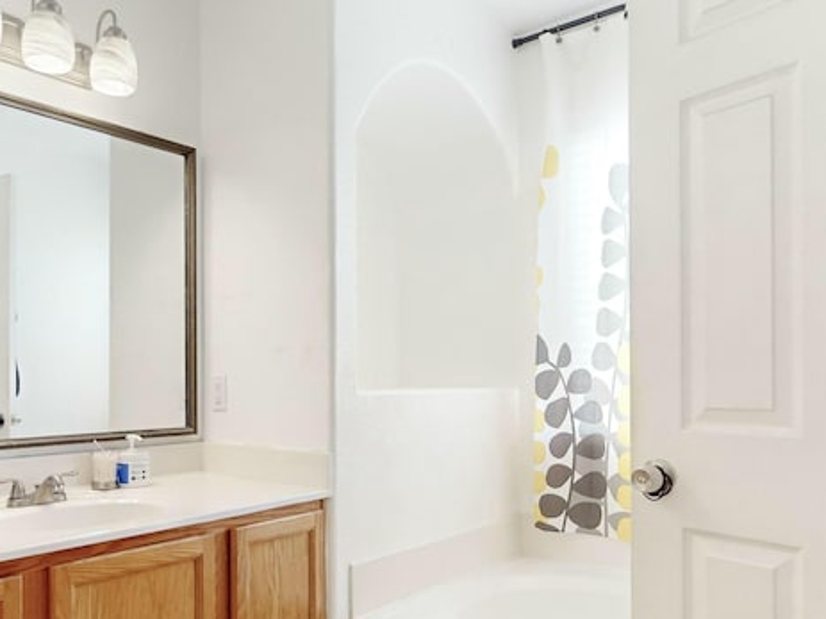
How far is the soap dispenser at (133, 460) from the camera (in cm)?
210.5
